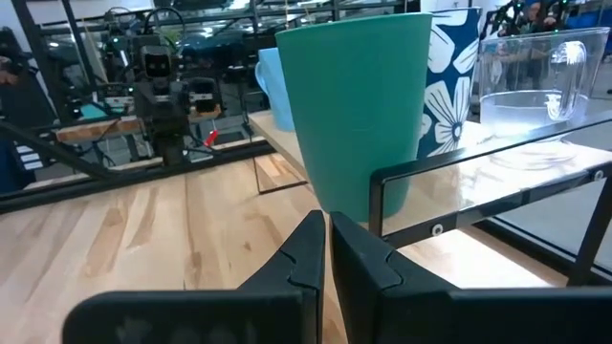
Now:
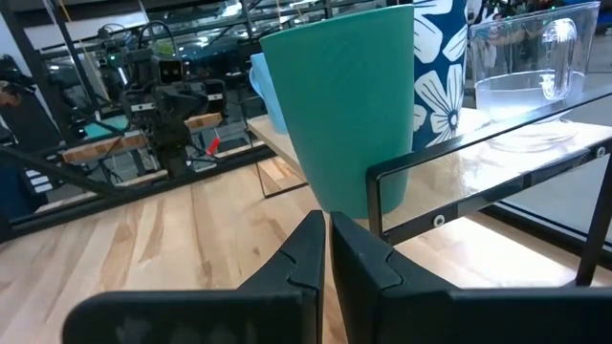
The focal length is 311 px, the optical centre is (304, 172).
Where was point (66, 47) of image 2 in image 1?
[68, 25]
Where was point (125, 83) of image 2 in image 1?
[126, 67]
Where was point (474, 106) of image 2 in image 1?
[478, 120]
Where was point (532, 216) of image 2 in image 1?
[524, 234]
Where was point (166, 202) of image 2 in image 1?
[160, 189]
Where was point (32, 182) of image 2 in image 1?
[23, 158]
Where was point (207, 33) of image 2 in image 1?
[212, 24]
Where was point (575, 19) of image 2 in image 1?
[584, 43]
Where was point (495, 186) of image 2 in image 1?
[494, 201]
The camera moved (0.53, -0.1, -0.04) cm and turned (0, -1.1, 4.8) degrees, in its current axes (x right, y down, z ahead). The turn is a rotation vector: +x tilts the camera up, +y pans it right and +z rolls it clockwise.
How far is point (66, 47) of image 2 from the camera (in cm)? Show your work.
Same point in image 1: (68, 25)
Lens distortion: small
With the camera's turn undone = (68, 25) rotated by (0, 1.1, -4.8) degrees = (66, 47)
Disparity in x = 66 - 66 = 0 px, too small to triangulate
Estimated depth ~ 239.1 cm
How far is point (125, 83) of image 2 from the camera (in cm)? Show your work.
Same point in image 1: (126, 67)
Lens distortion: small
With the camera's turn undone = (126, 67) rotated by (0, 1.1, -4.8) degrees = (126, 83)
Disparity in x = 126 - 125 = 1 px, too small to triangulate
Estimated depth ~ 54.9 cm
